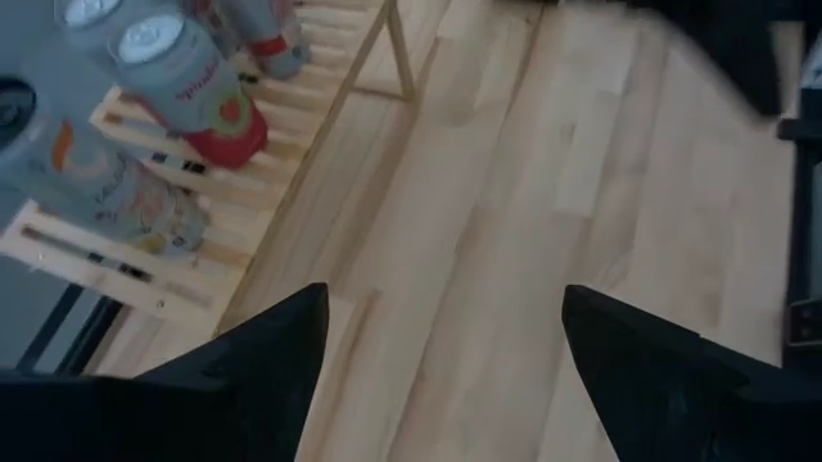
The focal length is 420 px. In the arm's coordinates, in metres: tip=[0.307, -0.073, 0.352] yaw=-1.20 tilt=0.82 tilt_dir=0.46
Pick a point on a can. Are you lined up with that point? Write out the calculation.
Can: pixel (64, 166)
Where the gripper would land if it went straight down: (457, 409)
Gap right in the picture ≈ -0.213 m
Gap up in the picture ≈ 0.106 m
Picture right, in the arm's axes = (cos(yaw), sin(yaw)) = (cos(-1.20), sin(-1.20)) = (0.362, -0.932)
Picture up, in the arm's axes = (-sin(yaw), cos(yaw)) = (0.932, 0.362)
Move = gap right * picture right + gap up * picture up = -0.213 * (0.362, -0.932) + 0.106 * (0.932, 0.362) = (0.022, 0.237) m
New position = tip + move = (0.307, -0.073) + (0.022, 0.237) = (0.329, 0.164) m
Distance to move = sqrt(0.022^2 + 0.237^2) = 0.238 m
Lined up (within 0.02 m)? 0.238 >= 0.02, so no
